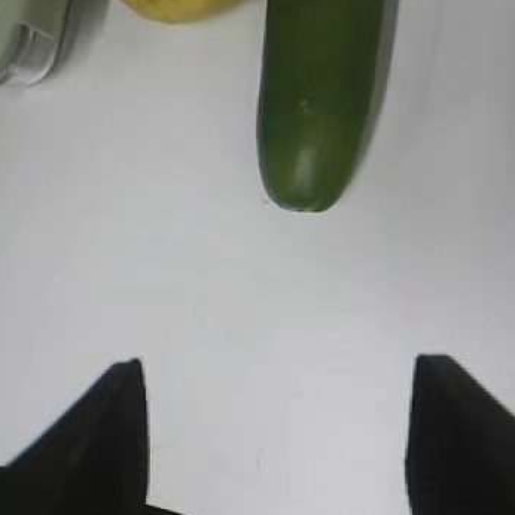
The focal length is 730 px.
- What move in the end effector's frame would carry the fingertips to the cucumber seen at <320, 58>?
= 0.020 m to the right, then 0.027 m up, then 0.176 m forward
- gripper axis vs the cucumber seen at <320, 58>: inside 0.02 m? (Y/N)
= N
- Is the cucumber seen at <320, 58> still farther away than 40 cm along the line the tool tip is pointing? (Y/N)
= N
